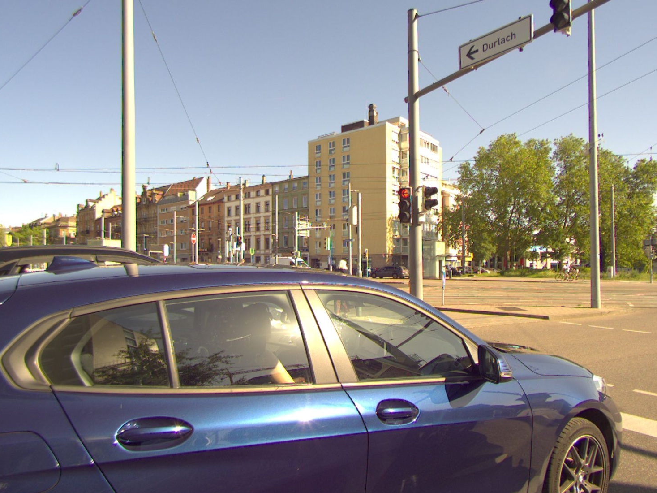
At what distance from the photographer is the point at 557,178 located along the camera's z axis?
64989 mm

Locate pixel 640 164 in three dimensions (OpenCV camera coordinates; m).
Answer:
(45.92, -11.50, 69.64)

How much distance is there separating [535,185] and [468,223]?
31.4 feet

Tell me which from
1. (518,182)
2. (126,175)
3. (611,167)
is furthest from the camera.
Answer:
(611,167)

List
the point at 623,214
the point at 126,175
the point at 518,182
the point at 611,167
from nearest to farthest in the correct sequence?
the point at 126,175 → the point at 518,182 → the point at 623,214 → the point at 611,167

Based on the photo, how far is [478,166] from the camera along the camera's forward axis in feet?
224

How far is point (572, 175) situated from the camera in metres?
62.5

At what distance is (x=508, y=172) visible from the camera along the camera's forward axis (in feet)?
197

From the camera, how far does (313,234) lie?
77.3m

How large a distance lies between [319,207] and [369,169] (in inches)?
446

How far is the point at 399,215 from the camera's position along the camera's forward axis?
1056cm

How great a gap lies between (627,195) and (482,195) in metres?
19.9

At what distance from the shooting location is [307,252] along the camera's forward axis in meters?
78.2

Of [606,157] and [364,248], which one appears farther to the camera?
[606,157]

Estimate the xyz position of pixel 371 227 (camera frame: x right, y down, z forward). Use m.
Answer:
(6.58, -2.89, 70.27)

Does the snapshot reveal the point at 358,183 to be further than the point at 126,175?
Yes

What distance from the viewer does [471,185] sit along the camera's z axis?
73.4m

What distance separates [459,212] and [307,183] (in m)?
26.0

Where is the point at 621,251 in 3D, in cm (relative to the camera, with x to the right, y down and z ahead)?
(4579, 87, 7331)

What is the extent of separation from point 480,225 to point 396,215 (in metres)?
60.9

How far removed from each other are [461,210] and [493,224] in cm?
640

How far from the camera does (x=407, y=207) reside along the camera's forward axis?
10527 millimetres
